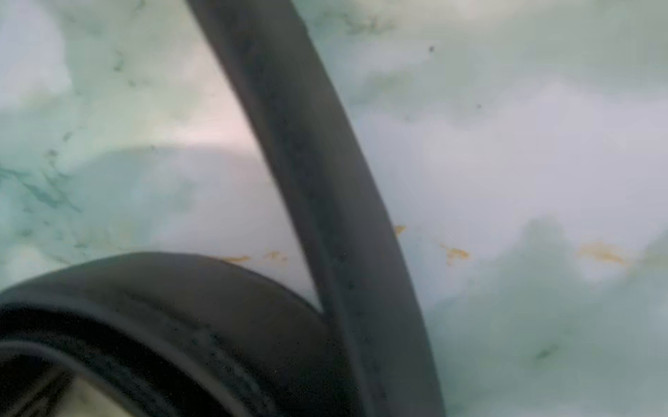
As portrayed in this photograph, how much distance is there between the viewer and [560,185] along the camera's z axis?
82 mm

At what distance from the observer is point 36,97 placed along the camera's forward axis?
0.401 feet

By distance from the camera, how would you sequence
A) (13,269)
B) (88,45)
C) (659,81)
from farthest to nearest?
(13,269), (88,45), (659,81)

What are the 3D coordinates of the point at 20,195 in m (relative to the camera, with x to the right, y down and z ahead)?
(-0.086, -0.003, 0.129)

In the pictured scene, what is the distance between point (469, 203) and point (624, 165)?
25 mm

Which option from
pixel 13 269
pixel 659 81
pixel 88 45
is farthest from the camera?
pixel 13 269

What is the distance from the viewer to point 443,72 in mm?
86

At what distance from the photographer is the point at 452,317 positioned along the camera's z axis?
3.60 inches

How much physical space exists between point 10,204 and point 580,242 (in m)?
0.14

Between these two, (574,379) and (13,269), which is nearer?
(574,379)

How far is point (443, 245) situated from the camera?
9.0 cm

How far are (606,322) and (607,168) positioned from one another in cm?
2.5

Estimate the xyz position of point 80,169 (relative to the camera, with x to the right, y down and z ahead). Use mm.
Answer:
(-64, -9, 120)

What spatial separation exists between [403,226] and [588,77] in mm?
39

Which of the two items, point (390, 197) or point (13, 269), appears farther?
point (13, 269)

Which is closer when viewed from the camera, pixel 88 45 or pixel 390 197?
pixel 390 197

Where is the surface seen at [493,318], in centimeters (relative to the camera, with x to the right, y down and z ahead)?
(3.0, 2.0, 8.9)

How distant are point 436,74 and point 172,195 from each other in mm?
64

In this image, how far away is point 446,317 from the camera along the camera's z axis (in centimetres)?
9.2

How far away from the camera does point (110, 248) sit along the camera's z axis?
12.0cm

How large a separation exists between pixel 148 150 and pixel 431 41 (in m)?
0.07

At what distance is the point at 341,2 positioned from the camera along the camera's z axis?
91 mm

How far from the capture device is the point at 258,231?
0.342 ft
